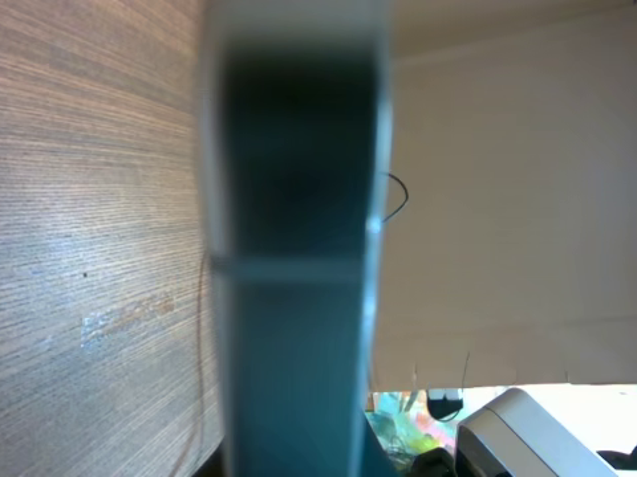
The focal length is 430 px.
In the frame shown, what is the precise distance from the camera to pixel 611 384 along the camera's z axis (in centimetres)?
92.3

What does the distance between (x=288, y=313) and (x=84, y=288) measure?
219mm

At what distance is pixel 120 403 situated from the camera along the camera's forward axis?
0.821 feet

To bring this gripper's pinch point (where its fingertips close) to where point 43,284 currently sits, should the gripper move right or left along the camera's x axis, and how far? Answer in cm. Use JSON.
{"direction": "left", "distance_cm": 13.4}

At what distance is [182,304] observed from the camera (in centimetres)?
32.5

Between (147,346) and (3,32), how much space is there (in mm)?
193

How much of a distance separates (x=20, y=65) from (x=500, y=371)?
101.3cm

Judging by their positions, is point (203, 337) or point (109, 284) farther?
point (203, 337)

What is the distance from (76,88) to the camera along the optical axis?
0.247 meters

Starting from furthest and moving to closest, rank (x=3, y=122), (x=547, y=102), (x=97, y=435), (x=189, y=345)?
(x=547, y=102) > (x=189, y=345) > (x=97, y=435) > (x=3, y=122)

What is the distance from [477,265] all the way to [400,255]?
164 millimetres

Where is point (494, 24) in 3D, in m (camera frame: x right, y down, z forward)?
(0.346, -0.423, 0.856)

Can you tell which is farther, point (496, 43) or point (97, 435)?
point (496, 43)

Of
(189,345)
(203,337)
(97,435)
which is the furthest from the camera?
(203,337)

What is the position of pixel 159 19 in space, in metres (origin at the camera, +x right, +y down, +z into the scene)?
(-0.127, -0.176, 0.340)

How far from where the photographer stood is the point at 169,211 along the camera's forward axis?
0.322 m

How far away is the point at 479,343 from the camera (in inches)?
37.94

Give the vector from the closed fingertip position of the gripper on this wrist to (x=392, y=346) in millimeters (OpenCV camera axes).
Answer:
(174, 217, 908)

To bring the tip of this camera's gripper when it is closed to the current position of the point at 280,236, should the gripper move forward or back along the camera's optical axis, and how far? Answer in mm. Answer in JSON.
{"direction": "back", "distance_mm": 42}

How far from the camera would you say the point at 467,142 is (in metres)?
0.912

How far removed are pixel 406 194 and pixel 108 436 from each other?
0.803 meters

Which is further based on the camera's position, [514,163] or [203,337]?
[514,163]

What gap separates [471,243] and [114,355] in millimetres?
821

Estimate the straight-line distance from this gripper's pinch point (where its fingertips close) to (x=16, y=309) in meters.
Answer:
0.169

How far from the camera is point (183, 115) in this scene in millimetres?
360

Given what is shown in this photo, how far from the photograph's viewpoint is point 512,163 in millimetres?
899

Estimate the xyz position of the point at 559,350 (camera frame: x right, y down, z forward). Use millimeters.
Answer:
(517, 241, 934)
